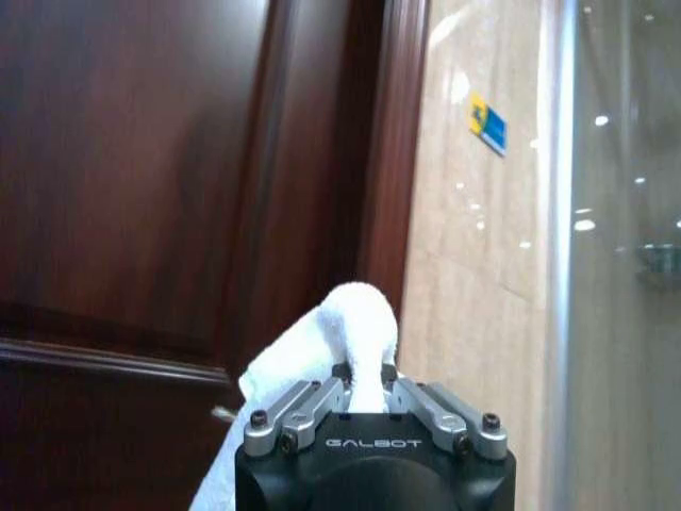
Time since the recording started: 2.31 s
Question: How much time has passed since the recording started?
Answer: 2.31 s

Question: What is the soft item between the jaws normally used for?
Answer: Drying or wiping

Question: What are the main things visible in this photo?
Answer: A black and silver gripper, a white towel, dark brown wood panelling, a beige wall with a blue and yellow sticker, and a glass panel.

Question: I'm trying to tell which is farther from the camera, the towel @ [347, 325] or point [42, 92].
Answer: point [42, 92]

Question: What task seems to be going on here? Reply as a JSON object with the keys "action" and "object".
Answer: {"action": "holding", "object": "white towel"}

